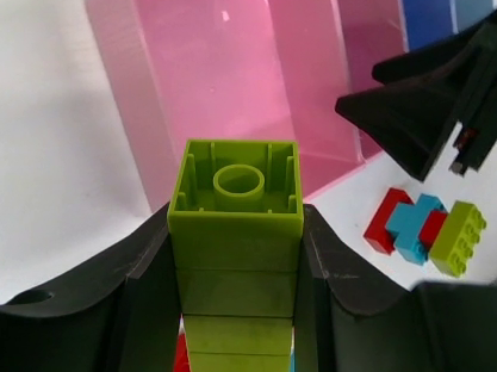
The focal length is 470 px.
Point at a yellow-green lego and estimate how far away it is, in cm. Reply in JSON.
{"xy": [452, 250], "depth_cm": 41.4}
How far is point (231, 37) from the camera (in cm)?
35.9
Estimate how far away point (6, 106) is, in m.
0.274
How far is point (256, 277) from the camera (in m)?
0.120
